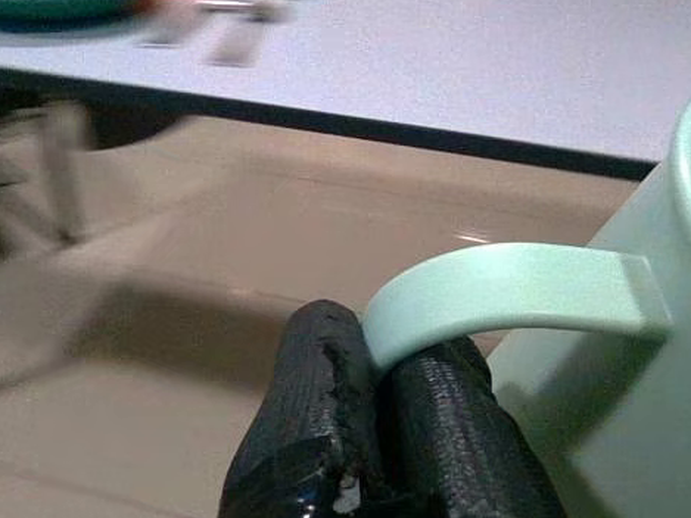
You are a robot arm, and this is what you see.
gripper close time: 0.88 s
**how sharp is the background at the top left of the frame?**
blurry, looks like motion blur

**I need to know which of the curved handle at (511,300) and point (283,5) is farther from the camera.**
point (283,5)

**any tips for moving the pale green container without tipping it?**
Keep a firm grip on its handle and lift slowly, keeping it upright.

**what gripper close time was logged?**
0.88 s

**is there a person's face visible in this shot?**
No, there's no face in view.

